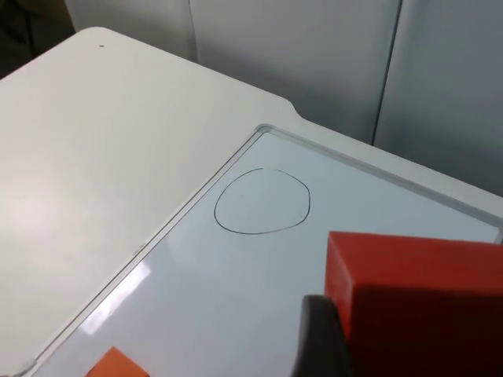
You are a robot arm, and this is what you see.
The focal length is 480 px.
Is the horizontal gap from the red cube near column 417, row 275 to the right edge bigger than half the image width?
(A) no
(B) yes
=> (A) no
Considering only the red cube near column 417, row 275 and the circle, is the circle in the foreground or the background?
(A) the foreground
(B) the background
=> (B) the background
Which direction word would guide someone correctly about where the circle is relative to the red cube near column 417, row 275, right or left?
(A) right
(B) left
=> (B) left
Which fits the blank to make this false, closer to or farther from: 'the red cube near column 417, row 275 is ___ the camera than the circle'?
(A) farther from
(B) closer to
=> (A) farther from
